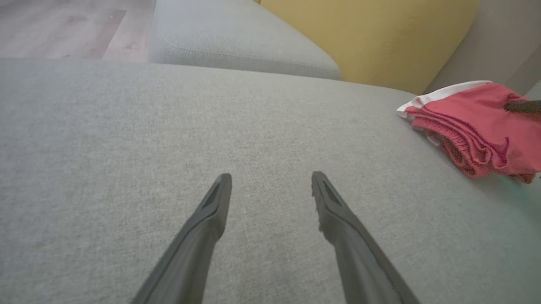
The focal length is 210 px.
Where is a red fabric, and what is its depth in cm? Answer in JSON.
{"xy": [489, 136], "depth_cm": 24.0}
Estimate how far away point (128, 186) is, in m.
0.130
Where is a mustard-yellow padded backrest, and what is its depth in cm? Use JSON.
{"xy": [389, 39], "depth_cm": 57.1}
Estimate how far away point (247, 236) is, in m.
0.127
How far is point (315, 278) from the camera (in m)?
0.122
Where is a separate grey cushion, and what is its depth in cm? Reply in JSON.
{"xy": [224, 34], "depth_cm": 52.4}
